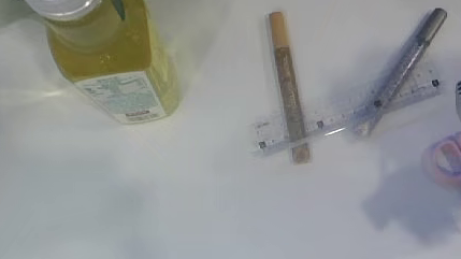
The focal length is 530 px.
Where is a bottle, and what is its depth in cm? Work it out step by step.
Position in the image: (106, 48)
Opposite edges: (51, 48), (143, 1)
Span in the image = sqrt((143 - 51)**2 + (48 - 1)**2) = 103 px
Real span ~ 6.0 cm
Distance from the camera = focal length * real span / span in the image = 530 * 6.0 / 103 = 30.9 cm
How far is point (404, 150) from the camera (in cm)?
43.4
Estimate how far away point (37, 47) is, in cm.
45.1
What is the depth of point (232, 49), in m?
0.449
